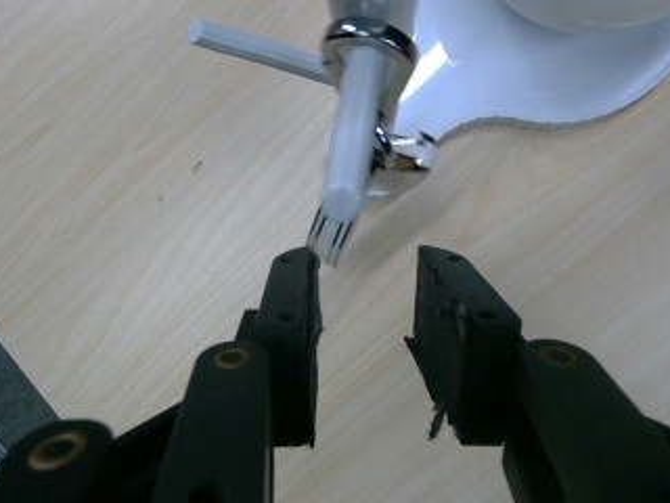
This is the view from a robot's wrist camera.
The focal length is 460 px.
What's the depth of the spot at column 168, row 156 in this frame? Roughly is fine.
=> 30 centimetres
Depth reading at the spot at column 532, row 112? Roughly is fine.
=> 27 centimetres
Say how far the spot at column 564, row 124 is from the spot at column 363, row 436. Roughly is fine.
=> 23 centimetres
